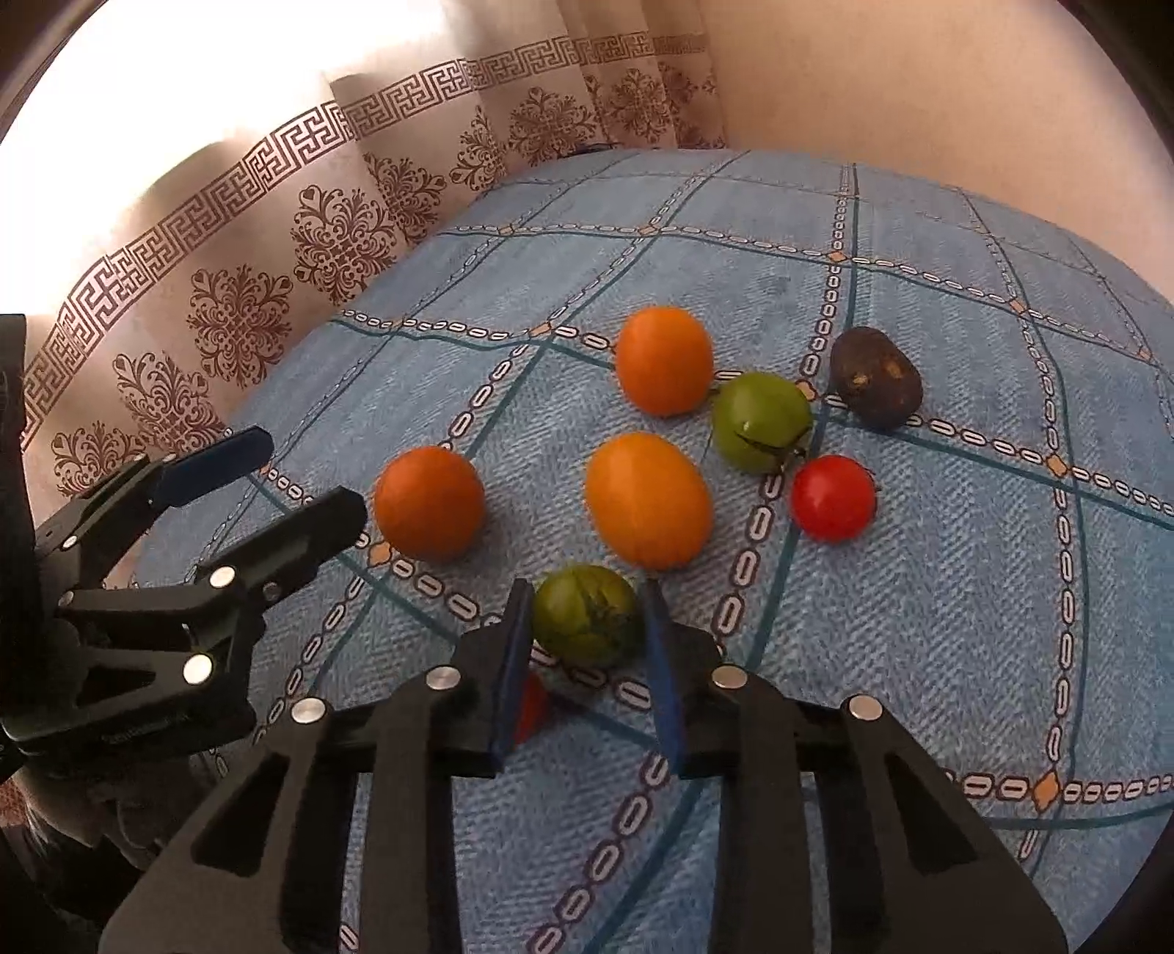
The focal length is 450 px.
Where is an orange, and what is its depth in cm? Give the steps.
Position in the image: (430, 503)
Edge pixels: (398, 551), (463, 456)
Size in the image = √((463 − 398)² + (551 − 456)²) = 115 px
Actual size ≈ 3.7 cm
Depth = focal length × actual size / size in the image = 450 × 3.7 / 115 = 14.5 cm
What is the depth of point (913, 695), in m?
0.091
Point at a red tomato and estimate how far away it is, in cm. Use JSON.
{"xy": [833, 497], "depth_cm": 11.6}
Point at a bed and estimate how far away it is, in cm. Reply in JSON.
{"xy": [916, 586], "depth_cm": 10.9}
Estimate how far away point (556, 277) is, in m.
0.255
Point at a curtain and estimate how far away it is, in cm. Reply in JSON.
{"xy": [243, 293], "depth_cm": 32.0}
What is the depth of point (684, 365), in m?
0.154
